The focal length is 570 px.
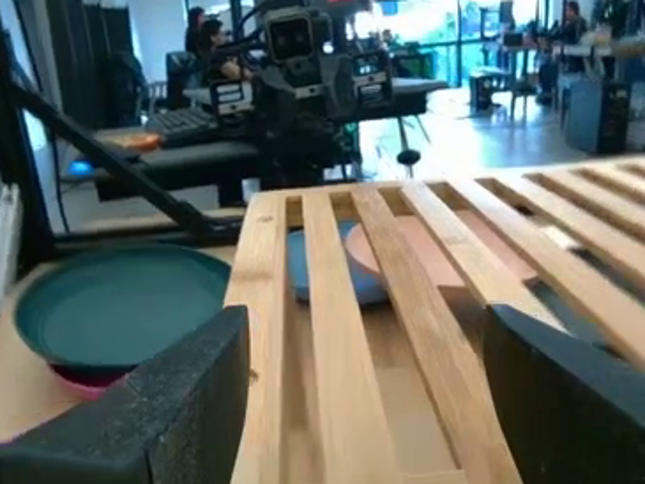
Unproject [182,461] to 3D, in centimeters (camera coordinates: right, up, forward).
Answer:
(-1.7, -2.6, 6.8)

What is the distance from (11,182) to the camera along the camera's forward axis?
719 millimetres

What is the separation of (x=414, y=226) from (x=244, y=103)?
0.346 meters

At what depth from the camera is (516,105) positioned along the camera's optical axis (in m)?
5.753

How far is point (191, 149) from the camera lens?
1.125 meters

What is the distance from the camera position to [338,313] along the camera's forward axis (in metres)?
0.187

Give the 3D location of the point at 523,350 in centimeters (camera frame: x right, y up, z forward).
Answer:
(3.1, -1.7, 9.0)

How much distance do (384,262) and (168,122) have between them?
1.183 m

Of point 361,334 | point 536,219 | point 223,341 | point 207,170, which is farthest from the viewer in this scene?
point 207,170

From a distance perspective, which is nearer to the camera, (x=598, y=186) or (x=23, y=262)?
(x=598, y=186)

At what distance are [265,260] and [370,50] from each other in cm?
42.9

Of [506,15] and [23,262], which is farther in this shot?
[506,15]

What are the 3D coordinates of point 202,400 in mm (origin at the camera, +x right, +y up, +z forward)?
(-16, -20, 75)

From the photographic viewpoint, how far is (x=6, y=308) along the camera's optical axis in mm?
625

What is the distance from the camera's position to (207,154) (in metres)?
1.080

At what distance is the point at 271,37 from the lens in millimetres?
566

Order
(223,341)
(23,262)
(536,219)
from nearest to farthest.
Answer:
(223,341) → (536,219) → (23,262)

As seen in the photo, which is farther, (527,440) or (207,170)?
(207,170)

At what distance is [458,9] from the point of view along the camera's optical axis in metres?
5.529

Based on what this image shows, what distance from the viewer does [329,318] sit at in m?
0.185

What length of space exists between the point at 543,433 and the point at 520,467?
11 mm

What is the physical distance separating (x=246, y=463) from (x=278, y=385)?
0.029 metres

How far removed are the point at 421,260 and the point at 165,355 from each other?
17.0cm
